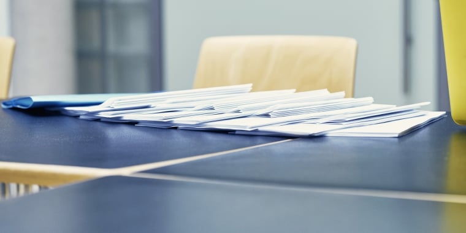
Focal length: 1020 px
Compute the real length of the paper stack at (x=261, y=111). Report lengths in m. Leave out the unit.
0.600
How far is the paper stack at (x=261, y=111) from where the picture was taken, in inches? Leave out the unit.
63.3
